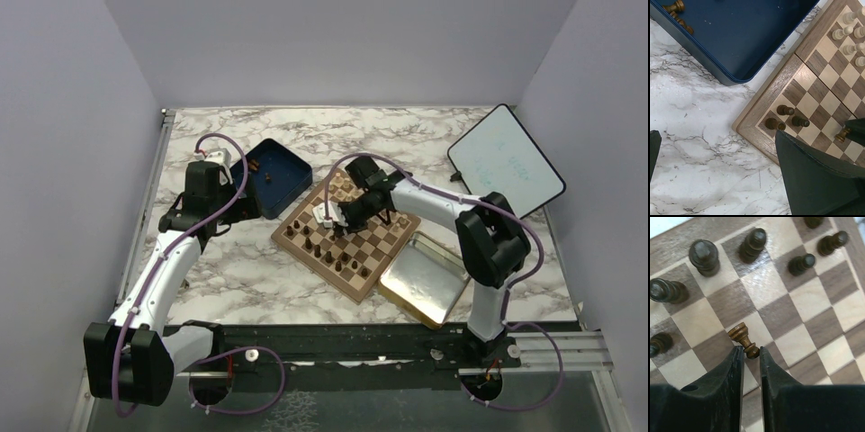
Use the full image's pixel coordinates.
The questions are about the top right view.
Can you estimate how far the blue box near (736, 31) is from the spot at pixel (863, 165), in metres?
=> 0.31 meters.
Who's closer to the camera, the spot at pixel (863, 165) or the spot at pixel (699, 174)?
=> The spot at pixel (699, 174).
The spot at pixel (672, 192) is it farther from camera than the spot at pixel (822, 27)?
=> No.
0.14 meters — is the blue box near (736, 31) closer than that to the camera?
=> No.
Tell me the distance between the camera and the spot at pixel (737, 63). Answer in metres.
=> 0.29 meters.
